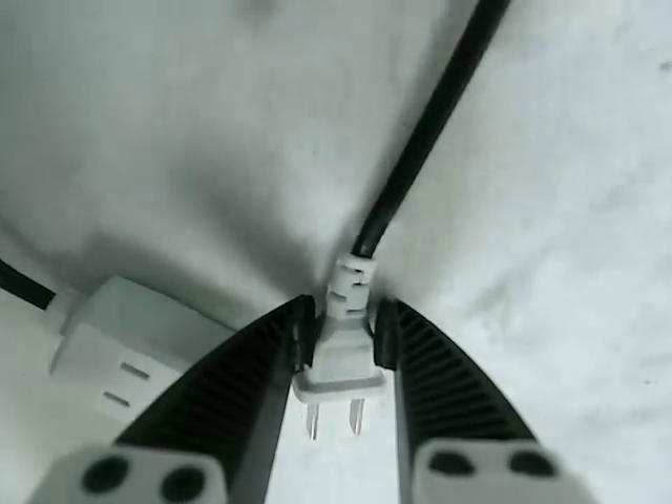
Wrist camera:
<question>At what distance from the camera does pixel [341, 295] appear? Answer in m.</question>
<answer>0.124 m</answer>
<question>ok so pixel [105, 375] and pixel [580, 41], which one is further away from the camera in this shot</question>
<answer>pixel [105, 375]</answer>
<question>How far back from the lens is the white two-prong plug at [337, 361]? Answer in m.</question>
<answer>0.127 m</answer>
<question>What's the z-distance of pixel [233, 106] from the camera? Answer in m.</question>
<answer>0.109 m</answer>
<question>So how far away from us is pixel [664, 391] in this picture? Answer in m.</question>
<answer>0.138 m</answer>
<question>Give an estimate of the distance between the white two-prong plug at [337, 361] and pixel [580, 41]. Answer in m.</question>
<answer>0.092 m</answer>
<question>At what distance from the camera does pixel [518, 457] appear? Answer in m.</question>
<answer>0.077 m</answer>
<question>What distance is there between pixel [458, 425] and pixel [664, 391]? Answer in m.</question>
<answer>0.091 m</answer>
